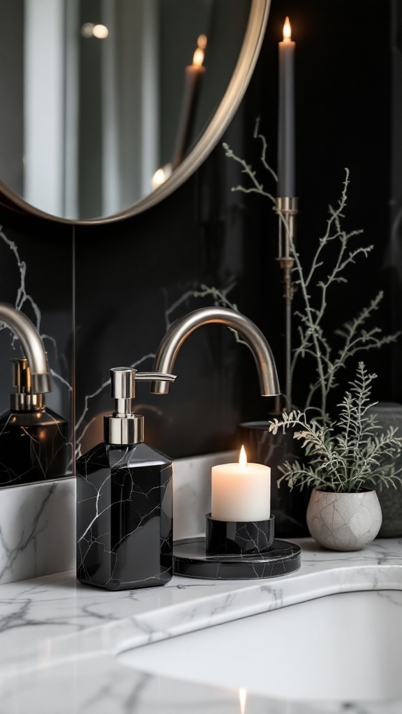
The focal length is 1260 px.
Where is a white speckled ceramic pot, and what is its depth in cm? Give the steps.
Position in the image: (343, 518)
Edges: (307, 519), (381, 518)
Span in the image = √((381 - 307)² + (519 - 518)²) = 74 px
Physical span ≈ 7.4 cm
Distance = focal length · physical span / span in the image = 1260 · 7.4 / 74 = 126.0 cm
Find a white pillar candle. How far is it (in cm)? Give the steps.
Position in the image: (240, 491)
Edges: (231, 519), (243, 446)
Span in the image = √((243 - 231)² + (519 - 446)²) = 74 px
Physical span ≈ 7.1 cm
Distance = focal length · physical span / span in the image = 1260 · 7.1 / 74 = 120.9 cm
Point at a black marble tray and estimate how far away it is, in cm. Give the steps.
Position in the image: (233, 564)
Edges: (173, 561), (300, 563)
Span in the image = √((300 - 173)² + (563 - 561)²) = 127 px
Physical span ≈ 11.8 cm
Distance = focal length · physical span / span in the image = 1260 · 11.8 / 127 = 117.1 cm
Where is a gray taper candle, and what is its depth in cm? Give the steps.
Position in the image: (287, 116)
Edges: (285, 196), (287, 17)
Span in the image = √((287 - 285)² + (196 - 17)²) = 179 px
Physical span ≈ 18.9 cm
Distance = focal length · physical span / span in the image = 1260 · 18.9 / 179 = 133.0 cm
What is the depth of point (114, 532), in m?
1.111
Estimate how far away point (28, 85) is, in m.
1.147
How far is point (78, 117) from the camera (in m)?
1.195
